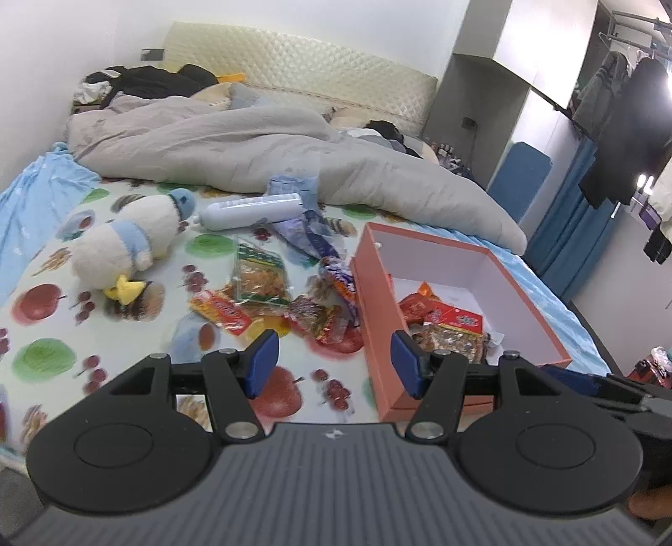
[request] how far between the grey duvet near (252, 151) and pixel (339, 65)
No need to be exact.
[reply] 1354 millimetres
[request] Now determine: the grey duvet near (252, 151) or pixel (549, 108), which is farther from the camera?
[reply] Pixel (549, 108)
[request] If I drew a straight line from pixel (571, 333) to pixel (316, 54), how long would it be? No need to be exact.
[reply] 1953 millimetres
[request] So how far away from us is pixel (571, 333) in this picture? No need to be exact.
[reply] 682 millimetres
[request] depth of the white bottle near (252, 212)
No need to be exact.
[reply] 631 millimetres
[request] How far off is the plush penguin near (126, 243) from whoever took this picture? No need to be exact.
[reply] 384 millimetres
